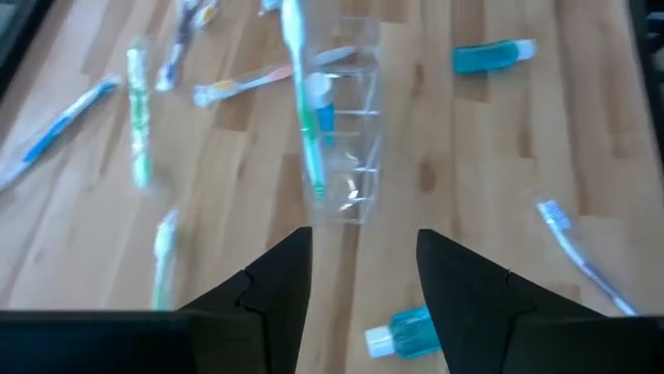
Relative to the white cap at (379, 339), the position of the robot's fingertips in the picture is higher.
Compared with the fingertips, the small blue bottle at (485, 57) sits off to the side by 163 mm to the right.
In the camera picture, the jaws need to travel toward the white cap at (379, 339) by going down.
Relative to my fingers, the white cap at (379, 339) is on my right.
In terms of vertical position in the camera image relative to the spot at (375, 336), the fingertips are further up.
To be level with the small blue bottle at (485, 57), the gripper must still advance 317 mm.
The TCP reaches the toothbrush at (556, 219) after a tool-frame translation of 205 mm to the right, 82 mm down and 198 mm forward.
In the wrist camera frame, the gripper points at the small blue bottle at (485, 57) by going up.
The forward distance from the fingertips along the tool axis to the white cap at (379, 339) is 128 mm.
